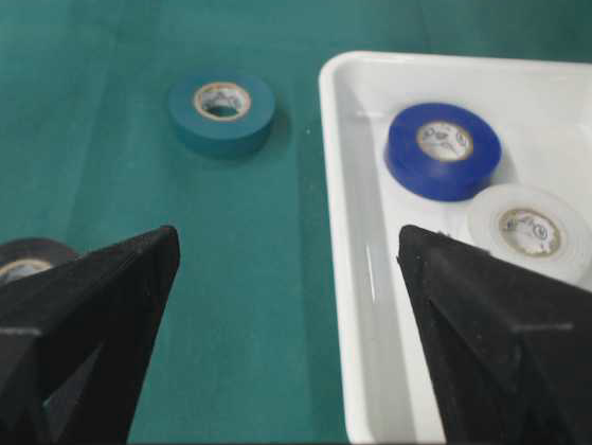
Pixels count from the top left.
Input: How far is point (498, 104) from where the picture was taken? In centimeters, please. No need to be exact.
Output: Approximately 48 centimeters
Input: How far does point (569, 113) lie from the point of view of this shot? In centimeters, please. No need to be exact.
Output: Approximately 49 centimeters
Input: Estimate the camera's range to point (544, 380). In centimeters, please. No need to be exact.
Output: Approximately 8 centimeters
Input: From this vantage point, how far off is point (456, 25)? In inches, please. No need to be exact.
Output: Approximately 22 inches
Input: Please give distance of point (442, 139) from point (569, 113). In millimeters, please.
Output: Approximately 112 millimeters
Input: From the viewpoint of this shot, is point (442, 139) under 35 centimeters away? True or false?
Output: False
